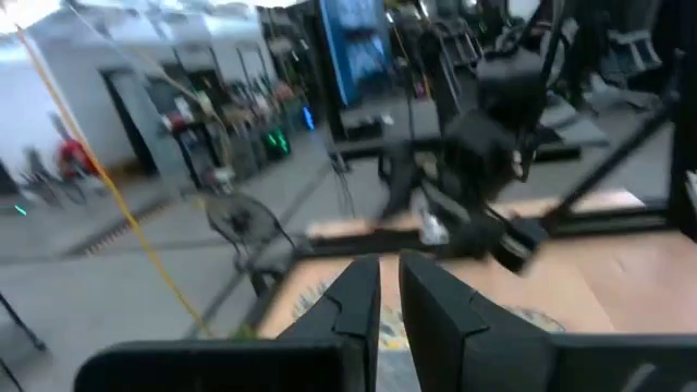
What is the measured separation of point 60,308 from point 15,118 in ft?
10.504

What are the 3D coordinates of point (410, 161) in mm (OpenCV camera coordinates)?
(61, -39, 364)

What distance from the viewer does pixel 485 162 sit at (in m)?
0.316

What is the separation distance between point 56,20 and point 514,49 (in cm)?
555.0

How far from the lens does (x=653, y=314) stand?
1.525 ft

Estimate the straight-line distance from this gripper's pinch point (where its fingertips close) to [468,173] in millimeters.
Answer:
244

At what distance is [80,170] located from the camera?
4728 millimetres

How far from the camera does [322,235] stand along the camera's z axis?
2.839 feet

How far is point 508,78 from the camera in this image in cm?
32.3

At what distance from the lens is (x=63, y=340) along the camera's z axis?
2.219 m

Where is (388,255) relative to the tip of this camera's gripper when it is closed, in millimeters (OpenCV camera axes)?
(68, 99, 638)

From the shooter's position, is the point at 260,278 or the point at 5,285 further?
the point at 5,285

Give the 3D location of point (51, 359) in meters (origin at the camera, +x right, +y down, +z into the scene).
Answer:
(-1.769, 0.948, 2.060)

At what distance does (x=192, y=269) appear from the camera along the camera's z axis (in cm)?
272.1

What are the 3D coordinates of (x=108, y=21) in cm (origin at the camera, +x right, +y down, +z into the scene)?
(-294.0, -215.6, 421.6)

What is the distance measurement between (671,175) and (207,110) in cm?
423.0

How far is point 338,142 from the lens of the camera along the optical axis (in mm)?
1155

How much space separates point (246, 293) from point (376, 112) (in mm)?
1596

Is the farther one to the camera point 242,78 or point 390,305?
point 242,78

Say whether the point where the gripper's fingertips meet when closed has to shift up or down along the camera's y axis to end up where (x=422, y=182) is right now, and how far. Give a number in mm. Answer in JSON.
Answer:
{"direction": "up", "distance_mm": 36}

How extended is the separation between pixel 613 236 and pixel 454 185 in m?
0.483

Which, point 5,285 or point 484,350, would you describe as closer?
point 484,350

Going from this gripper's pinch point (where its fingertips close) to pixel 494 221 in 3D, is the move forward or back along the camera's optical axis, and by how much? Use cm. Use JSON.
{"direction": "forward", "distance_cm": 19.7}

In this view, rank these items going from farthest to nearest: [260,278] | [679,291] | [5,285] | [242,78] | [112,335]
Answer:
[242,78], [5,285], [112,335], [260,278], [679,291]

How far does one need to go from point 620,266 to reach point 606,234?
0.095 meters

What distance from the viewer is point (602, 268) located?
1.844 feet

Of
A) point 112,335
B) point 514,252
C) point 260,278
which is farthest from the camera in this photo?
point 112,335
